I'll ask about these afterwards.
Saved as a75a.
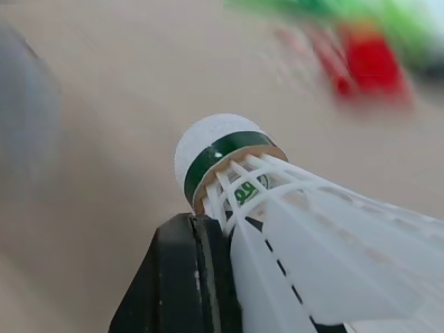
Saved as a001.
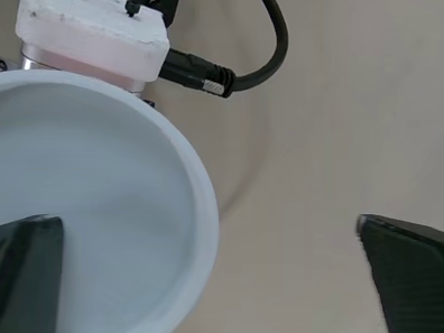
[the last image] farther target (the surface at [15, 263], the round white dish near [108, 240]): the round white dish near [108, 240]
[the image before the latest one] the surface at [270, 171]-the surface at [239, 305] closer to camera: the surface at [239, 305]
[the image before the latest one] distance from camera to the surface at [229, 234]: 7.8 centimetres
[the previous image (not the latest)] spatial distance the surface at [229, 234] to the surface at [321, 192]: 2.0 centimetres
